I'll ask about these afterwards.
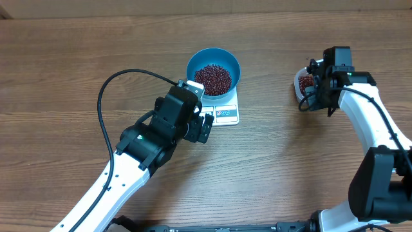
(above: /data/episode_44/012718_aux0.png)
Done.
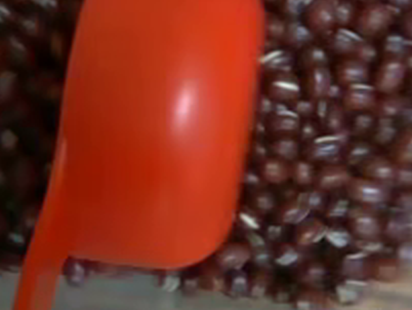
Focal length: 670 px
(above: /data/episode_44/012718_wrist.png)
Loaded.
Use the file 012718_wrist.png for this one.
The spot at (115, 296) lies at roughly 18.1 centimeters from the camera.
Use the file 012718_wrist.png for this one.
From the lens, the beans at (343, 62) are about 19.1 centimeters away.
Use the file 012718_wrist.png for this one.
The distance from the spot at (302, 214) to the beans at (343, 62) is 4.1 centimeters.
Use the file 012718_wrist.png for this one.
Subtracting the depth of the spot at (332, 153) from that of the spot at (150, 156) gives -6.4 centimeters.
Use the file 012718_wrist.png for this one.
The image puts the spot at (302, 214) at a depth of 19.0 centimeters.
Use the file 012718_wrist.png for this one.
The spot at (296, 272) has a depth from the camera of 19.7 centimeters.
